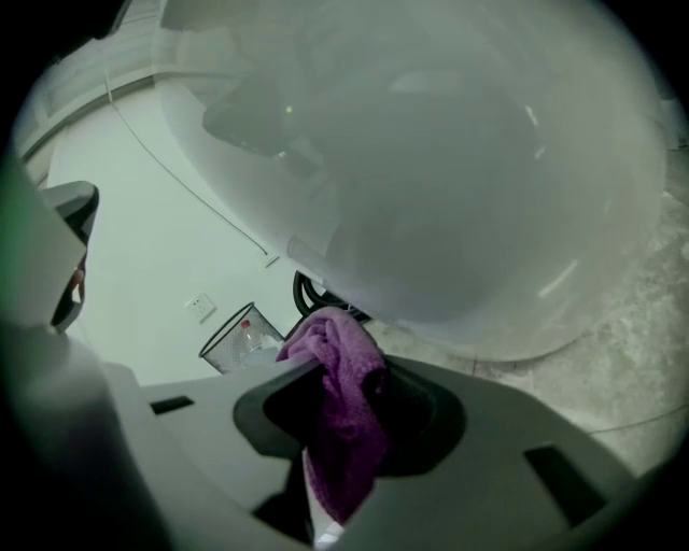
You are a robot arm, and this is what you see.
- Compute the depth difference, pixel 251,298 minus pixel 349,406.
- About 51.0 cm
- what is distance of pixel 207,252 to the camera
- About 52.6 cm
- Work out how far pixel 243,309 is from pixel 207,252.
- About 28.3 cm
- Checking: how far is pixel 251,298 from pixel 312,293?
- About 24.7 cm
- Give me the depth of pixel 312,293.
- About 63.7 cm
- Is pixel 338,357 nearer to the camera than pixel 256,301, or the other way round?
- Pixel 338,357
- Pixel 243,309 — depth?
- About 53.5 cm
